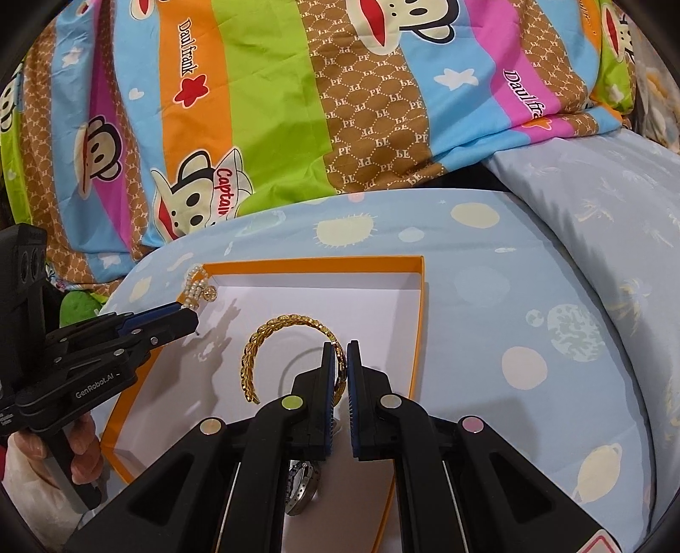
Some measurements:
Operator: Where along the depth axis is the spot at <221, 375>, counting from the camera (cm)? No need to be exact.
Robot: 18 centimetres.
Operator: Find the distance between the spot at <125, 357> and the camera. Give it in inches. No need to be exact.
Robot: 4 inches.
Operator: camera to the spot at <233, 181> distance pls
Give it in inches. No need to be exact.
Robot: 15 inches.
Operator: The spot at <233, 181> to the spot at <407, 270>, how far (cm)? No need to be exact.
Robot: 33 centimetres.
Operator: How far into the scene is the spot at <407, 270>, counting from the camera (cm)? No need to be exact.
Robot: 18 centimetres.
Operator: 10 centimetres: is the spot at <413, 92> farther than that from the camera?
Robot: Yes.
